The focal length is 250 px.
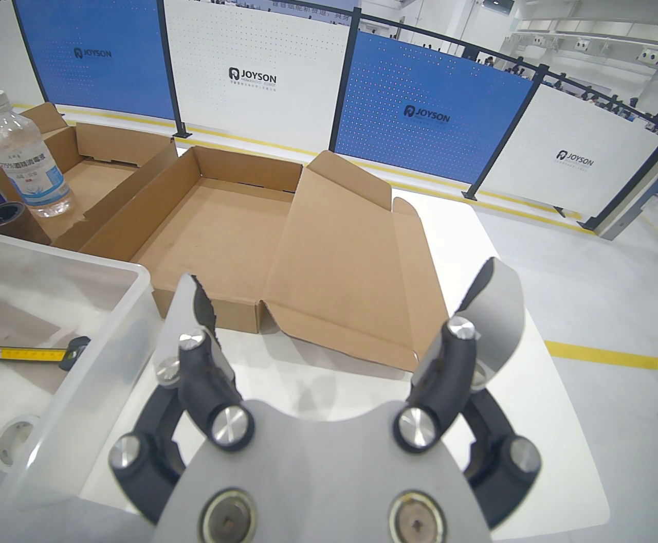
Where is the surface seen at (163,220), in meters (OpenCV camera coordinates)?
(-0.271, -0.068, 0.396)

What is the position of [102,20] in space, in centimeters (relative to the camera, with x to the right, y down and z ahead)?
(-187.9, -200.7, 174.6)

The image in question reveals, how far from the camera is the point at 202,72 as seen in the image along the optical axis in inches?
79.53

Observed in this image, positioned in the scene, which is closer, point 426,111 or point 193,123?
point 426,111

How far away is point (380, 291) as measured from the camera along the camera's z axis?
1.142 feet

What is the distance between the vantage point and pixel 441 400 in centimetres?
6.6

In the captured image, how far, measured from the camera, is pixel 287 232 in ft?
1.09

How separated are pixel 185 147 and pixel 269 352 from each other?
2.52 m

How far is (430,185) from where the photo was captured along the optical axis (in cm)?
243.9

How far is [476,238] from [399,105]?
200.6 centimetres

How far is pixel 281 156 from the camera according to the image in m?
2.31

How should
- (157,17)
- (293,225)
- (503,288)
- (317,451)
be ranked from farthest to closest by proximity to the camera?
(157,17) → (293,225) → (503,288) → (317,451)

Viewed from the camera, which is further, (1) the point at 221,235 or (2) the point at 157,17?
(2) the point at 157,17

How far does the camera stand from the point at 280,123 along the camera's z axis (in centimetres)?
226.8

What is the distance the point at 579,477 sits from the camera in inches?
9.45

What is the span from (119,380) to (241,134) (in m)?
2.65

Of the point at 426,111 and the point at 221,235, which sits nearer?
the point at 221,235

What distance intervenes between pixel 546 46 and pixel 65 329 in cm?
450.3

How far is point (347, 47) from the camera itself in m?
1.80

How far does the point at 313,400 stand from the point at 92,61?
337.8cm

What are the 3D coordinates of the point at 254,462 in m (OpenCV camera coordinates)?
(-0.016, 0.044, 0.052)

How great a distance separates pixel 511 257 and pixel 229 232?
2.06 metres

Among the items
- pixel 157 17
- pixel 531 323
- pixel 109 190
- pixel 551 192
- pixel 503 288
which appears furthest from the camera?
pixel 551 192
